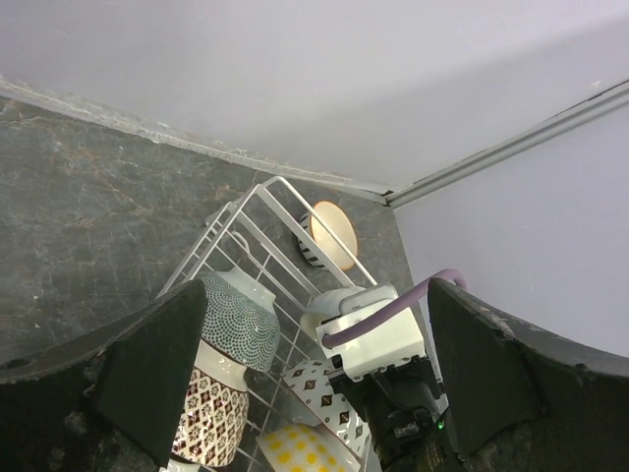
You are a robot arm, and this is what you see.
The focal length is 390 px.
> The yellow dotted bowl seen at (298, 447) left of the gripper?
Yes.
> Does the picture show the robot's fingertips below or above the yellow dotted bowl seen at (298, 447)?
Above.
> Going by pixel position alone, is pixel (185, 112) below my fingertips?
No.
